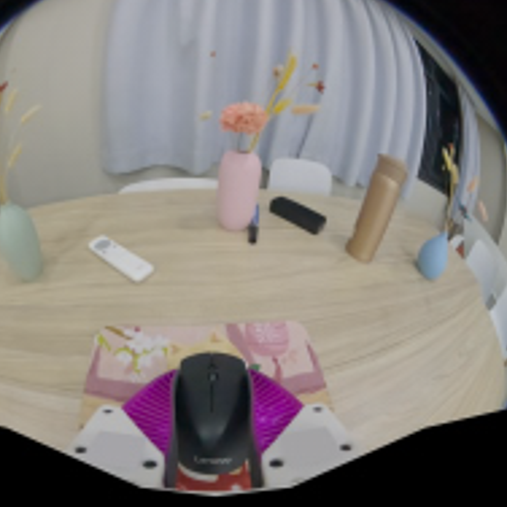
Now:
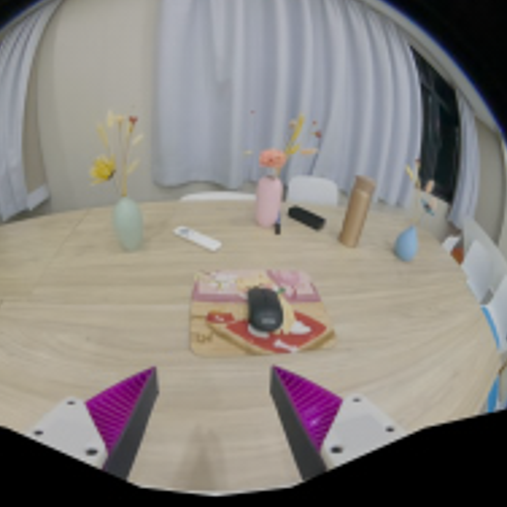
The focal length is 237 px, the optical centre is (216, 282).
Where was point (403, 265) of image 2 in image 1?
[429, 287]
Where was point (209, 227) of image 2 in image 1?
[144, 235]
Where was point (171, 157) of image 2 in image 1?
[121, 139]
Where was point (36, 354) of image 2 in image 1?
out of view
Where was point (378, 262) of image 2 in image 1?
[402, 286]
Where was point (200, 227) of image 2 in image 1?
[131, 235]
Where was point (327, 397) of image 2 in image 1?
on the gripper
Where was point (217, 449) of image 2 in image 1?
out of view
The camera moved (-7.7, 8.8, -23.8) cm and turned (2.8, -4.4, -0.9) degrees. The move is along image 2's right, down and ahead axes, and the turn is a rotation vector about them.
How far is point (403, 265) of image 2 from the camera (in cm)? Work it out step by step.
Match in image 1: (429, 287)
Lens distortion: too large to triangulate
Depth ≈ 57.0 cm
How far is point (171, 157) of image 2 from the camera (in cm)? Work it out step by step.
Match in image 1: (121, 139)
Lens distortion: too large to triangulate
Depth ≈ 99.4 cm
